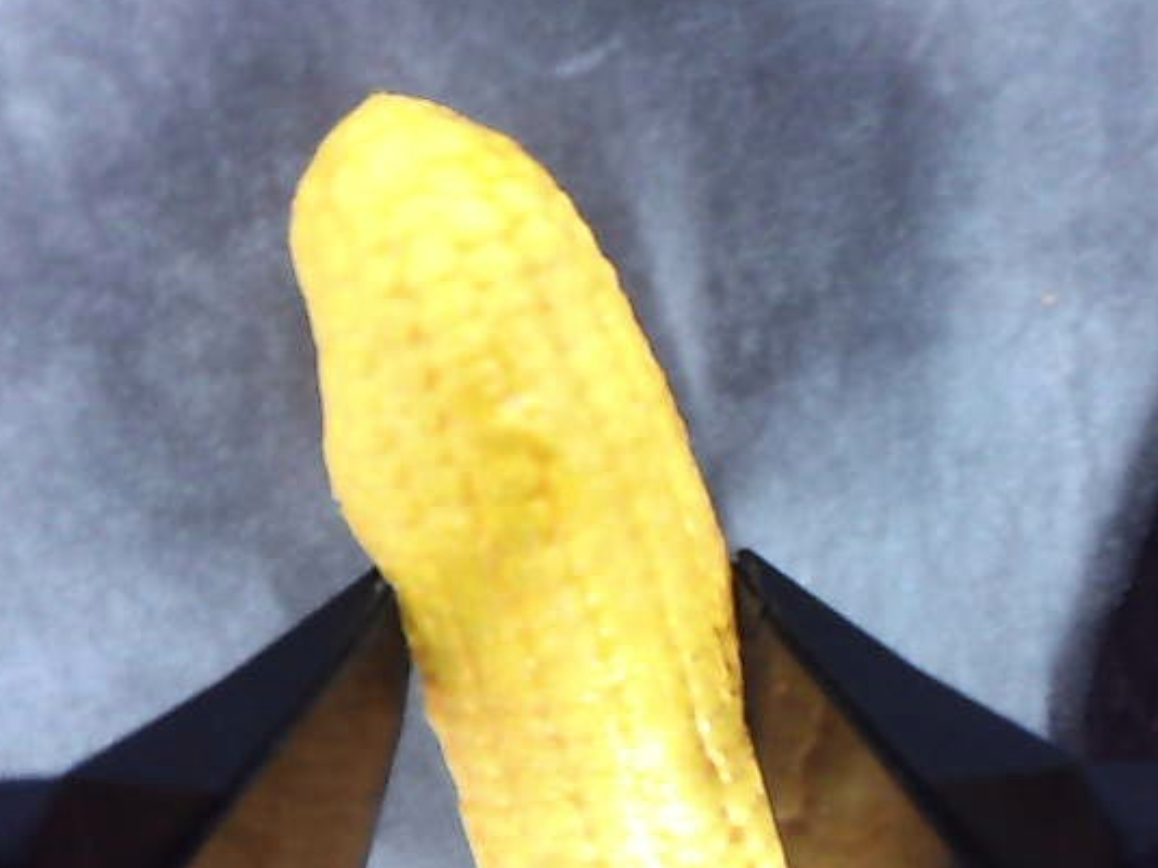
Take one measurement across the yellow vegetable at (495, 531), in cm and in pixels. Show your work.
True size ≈ 4.1 cm
Edges: (385, 574), (692, 457)
Size in the image = √((692 - 385)² + (574 - 457)²) = 329 px
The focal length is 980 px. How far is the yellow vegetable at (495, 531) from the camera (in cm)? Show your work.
Distance = focal length · true size / size in the image = 980 · 4.1 / 329 = 12.2 cm
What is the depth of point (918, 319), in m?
0.15
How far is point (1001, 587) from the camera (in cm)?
16.3
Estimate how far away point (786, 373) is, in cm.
15.1
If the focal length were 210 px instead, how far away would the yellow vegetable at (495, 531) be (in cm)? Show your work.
Distance = focal length · true size / size in the image = 210 · 4.1 / 329 = 2.6 cm
